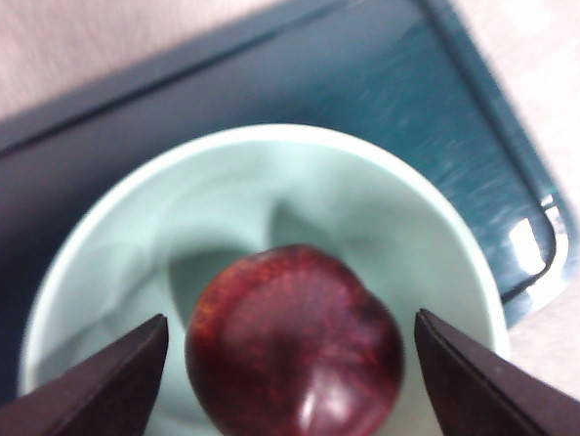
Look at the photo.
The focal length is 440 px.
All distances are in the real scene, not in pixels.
- How far would I have to move to get from the spot at pixel (479,6) to the spot at pixel (315,1) in a straight line? Reply in plain English.
- They're about 8.0 cm apart.
- How far would I have to move to get from the spot at pixel (193,8) to the spot at pixel (59,82) in a straight line? Reply in plain English.
- They're about 5.9 cm apart.
- How far would I have to move to get from the spot at pixel (508,59) to the spot at pixel (219,362) in a straight line? Reply in plain English.
- They're about 18.8 cm apart.
- What is the distance between the camera and the spot at pixel (315,1)? Reply in plain English.
- Its depth is about 18.8 cm.
- Please report the distance between the lens and the spot at pixel (479,6). Reply in plain English.
- Roughly 20.7 cm.
- does the spot at pixel (219,362) sit closer to the lens than the spot at pixel (508,59) does
- yes
